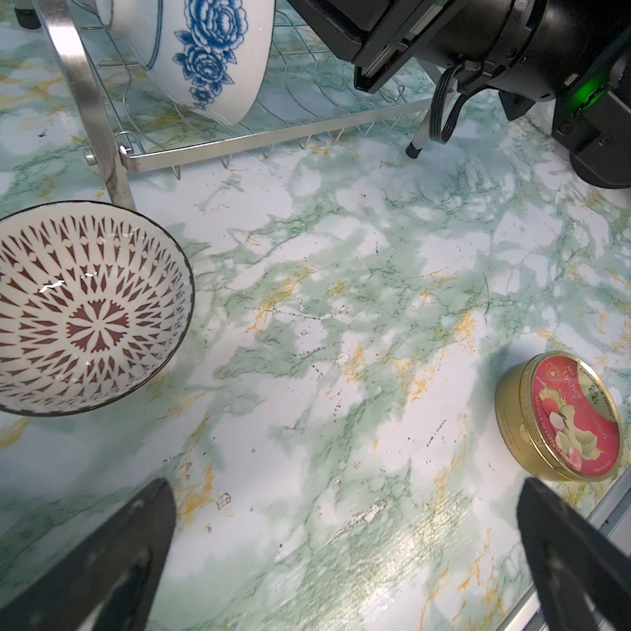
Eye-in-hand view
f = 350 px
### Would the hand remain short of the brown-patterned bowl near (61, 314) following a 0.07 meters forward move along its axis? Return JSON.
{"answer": true}

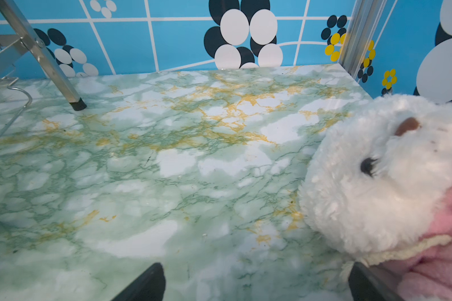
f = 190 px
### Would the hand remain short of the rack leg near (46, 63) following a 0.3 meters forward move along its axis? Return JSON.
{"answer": false}

